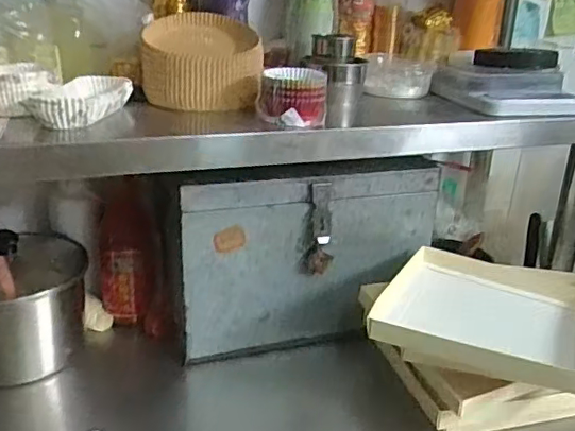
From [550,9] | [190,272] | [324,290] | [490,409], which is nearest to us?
[490,409]

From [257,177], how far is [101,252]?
0.868 ft

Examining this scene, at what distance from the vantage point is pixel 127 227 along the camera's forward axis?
2.753 feet

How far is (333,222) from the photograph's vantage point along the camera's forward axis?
2.590 ft

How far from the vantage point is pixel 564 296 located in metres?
0.761

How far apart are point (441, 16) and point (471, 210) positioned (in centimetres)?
33.9

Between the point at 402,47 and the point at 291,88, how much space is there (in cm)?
33.9

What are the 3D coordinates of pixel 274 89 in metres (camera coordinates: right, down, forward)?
(-0.014, -0.141, 0.682)

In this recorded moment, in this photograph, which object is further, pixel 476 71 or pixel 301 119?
pixel 476 71

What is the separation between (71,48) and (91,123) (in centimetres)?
20.9

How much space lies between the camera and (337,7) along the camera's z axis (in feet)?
2.896

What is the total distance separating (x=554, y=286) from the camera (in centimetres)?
78.6

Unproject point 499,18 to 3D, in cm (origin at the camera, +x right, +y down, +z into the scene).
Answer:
(33.8, -31.5, 97.2)

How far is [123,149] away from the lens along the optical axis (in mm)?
668

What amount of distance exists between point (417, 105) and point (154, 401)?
1.855 feet

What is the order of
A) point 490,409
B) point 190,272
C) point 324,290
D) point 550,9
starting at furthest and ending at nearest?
point 550,9 > point 324,290 > point 190,272 > point 490,409

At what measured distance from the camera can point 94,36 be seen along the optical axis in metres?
0.803

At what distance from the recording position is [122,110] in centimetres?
74.1

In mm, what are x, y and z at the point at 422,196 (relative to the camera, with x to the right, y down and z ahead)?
(181, -25, 815)

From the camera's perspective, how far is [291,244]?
2.558 feet

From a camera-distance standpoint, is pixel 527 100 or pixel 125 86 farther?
pixel 527 100

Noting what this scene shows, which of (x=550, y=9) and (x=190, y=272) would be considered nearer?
(x=190, y=272)

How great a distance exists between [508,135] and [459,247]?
0.305m
